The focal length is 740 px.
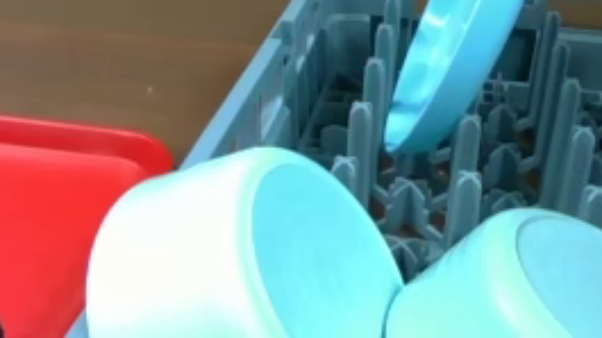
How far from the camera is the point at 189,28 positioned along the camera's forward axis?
649 millimetres

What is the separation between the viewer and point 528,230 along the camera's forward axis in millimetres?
242

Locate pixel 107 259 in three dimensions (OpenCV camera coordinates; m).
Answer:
(-0.055, 0.025, 0.220)

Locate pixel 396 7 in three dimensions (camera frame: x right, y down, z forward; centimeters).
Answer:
(7.0, -11.7, 52.3)

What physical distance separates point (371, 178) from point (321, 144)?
61 millimetres

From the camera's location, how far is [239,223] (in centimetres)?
21.2

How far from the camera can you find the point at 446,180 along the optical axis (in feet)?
1.440

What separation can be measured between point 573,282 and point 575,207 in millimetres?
151

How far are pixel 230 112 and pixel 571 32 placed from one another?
0.302m

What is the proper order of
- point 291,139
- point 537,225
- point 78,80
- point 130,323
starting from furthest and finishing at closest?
point 78,80 > point 291,139 > point 537,225 > point 130,323

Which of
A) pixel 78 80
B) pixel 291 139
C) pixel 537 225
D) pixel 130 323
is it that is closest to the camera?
pixel 130 323

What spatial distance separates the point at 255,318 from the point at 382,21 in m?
0.374

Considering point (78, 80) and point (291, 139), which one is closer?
point (291, 139)

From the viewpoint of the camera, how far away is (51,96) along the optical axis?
0.562 meters

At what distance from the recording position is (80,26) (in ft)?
2.202

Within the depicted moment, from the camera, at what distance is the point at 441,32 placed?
45.8 cm

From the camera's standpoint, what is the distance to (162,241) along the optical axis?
216mm

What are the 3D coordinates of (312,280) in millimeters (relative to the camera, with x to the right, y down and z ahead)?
(4, 33, 227)

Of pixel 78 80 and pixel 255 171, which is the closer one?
pixel 255 171

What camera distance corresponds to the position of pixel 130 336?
0.677ft

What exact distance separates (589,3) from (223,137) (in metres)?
0.328

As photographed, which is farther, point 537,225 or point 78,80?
point 78,80
